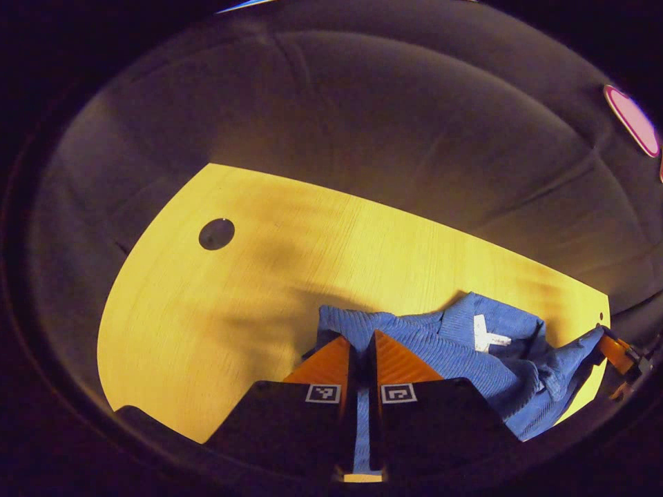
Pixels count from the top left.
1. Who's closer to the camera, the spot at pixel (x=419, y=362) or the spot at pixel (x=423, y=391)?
The spot at pixel (x=423, y=391).
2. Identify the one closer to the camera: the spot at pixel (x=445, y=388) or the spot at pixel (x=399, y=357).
The spot at pixel (x=445, y=388).
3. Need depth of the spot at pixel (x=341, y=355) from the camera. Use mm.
111mm.
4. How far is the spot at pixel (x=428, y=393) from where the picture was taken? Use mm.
62mm.
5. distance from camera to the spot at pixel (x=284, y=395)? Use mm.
70mm.
